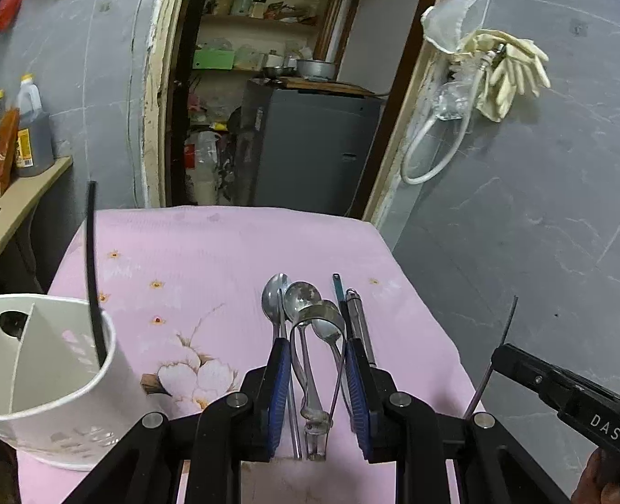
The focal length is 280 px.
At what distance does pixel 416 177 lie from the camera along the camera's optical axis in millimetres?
843

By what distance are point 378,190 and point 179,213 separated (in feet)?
2.276

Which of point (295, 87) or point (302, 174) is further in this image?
point (302, 174)

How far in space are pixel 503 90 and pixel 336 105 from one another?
0.665m

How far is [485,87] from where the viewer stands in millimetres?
505

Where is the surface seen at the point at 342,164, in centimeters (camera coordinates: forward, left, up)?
(118.7, -14.0, 38.4)

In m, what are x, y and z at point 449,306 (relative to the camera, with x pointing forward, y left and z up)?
(0.772, -0.424, -0.159)

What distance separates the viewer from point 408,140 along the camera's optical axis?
2.500ft

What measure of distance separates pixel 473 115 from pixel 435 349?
0.683 metres

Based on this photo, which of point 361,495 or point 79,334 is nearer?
point 79,334

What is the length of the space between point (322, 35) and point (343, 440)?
1.975m

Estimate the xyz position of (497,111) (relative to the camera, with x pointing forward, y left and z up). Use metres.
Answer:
(0.512, -0.450, 0.355)

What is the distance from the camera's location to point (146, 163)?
0.596 metres

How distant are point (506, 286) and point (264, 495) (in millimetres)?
694

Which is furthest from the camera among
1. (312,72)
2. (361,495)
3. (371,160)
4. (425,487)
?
(312,72)

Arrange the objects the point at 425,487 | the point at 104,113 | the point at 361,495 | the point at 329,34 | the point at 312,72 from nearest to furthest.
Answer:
the point at 425,487 → the point at 361,495 → the point at 104,113 → the point at 312,72 → the point at 329,34

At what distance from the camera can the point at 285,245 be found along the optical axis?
36.9 cm

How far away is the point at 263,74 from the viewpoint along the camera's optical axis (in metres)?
1.260

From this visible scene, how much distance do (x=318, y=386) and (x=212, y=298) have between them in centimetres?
13.9

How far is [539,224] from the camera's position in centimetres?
48.9

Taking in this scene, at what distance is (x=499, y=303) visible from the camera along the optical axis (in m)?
0.600

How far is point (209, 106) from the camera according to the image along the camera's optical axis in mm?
1622

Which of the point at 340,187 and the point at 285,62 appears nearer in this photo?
the point at 340,187
